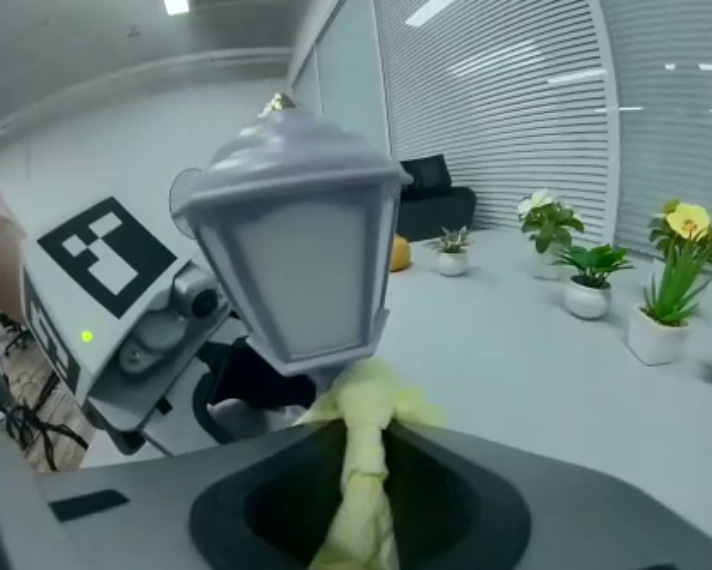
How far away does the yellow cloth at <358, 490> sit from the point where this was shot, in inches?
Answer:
I'd estimate 3.3 in.
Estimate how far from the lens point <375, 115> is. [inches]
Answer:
Roughly 57.1 in.
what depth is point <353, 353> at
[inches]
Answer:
Close to 3.3 in.
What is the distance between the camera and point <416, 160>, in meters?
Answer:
1.017 m from the camera.
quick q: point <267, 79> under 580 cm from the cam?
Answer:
yes
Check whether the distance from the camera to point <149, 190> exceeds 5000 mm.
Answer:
no
